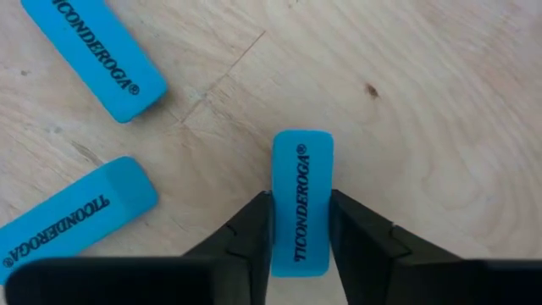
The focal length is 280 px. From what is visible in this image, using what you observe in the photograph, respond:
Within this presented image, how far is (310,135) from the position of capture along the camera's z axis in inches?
3.49

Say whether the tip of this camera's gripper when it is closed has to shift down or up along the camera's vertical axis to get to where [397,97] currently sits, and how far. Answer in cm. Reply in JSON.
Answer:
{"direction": "up", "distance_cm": 3.7}

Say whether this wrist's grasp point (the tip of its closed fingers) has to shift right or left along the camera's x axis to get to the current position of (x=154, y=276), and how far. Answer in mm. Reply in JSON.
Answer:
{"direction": "left", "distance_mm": 26}

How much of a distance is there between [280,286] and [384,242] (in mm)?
46

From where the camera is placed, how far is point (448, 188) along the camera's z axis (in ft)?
0.312

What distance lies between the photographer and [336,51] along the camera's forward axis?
0.287 ft

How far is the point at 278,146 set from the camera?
0.087 metres

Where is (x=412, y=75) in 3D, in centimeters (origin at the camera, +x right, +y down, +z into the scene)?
(4.5, -2.5, 8.8)

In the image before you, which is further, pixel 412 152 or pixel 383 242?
pixel 412 152

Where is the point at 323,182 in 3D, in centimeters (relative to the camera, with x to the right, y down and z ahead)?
(1.6, 0.9, 8.9)

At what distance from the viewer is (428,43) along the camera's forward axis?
0.087 m

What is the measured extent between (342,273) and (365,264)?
20 mm

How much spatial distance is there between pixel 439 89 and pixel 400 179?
0.032m

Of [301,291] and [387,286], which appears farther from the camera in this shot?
[301,291]

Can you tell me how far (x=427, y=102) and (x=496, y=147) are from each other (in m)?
0.031

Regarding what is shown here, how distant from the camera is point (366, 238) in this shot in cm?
6.9

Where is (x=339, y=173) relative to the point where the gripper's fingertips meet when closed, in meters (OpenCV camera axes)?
(0.011, -0.012, -0.018)

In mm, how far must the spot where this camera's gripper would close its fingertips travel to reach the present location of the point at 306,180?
23

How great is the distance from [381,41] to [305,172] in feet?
0.160

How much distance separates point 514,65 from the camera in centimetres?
9.0

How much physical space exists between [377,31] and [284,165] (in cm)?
5.2

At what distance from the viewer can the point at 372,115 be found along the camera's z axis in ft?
0.294

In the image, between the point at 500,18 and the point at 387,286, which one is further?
the point at 500,18

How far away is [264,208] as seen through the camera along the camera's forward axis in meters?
0.084

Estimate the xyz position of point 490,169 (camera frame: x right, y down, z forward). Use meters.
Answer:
(0.076, 0.006, 0.095)
